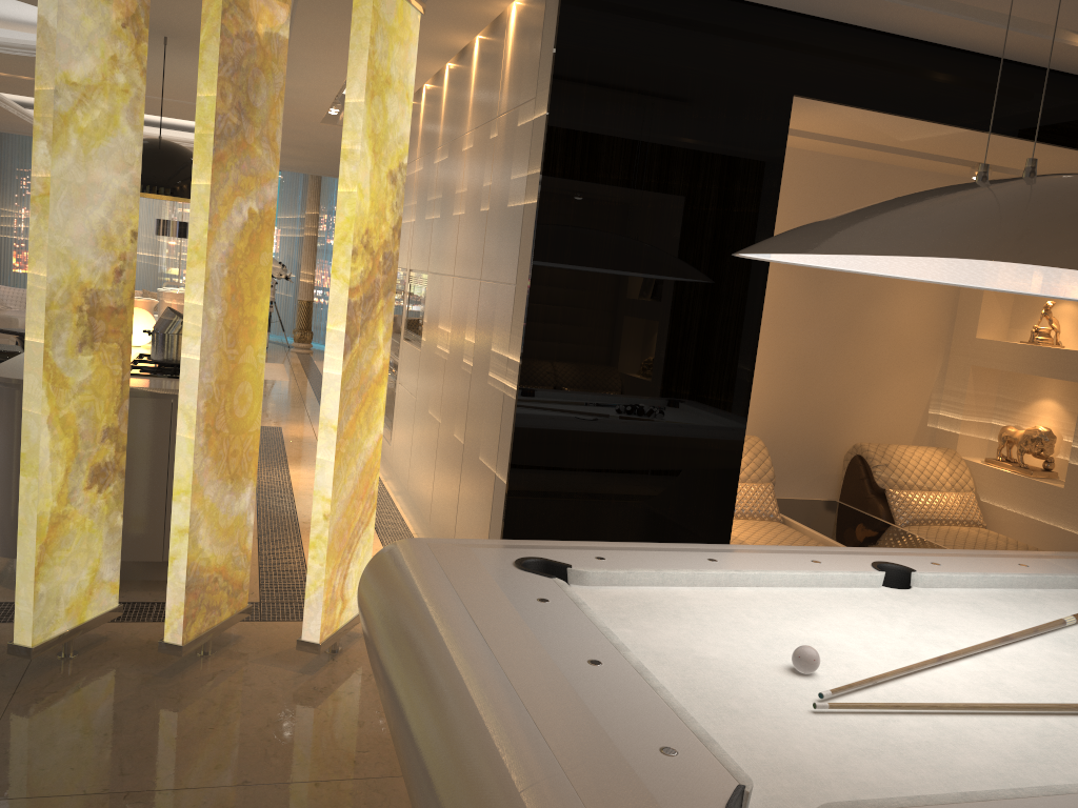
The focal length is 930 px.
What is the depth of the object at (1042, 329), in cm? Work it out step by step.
Opposite edges: (1050, 300), (1050, 346)
Physical size ≈ 24.8 cm
Apparent size = 346 - 300 = 46 px
Distance = focal length · physical size / apparent size = 930 · 24.8 / 46 = 501.4 cm
